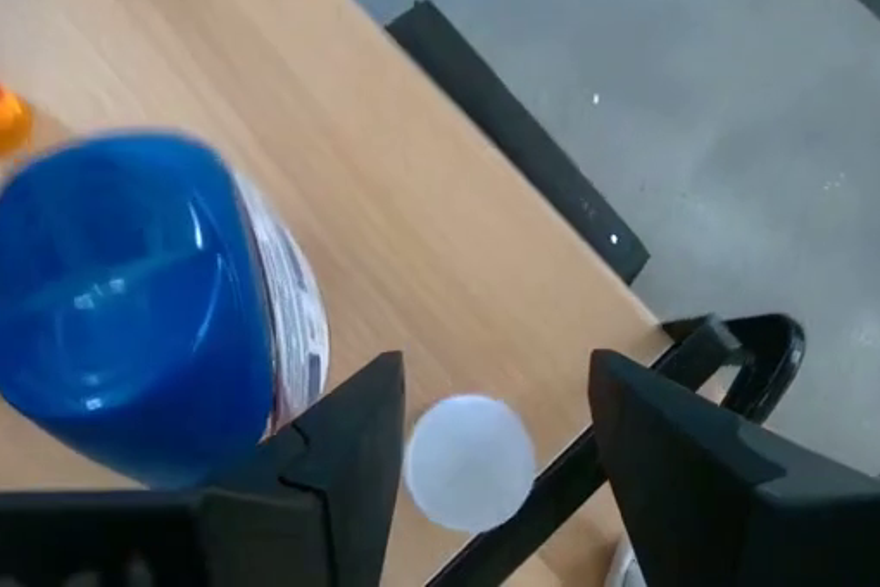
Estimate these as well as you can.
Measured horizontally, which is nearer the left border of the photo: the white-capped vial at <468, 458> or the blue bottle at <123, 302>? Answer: the blue bottle
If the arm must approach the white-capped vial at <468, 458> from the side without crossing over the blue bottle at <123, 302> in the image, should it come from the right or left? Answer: right
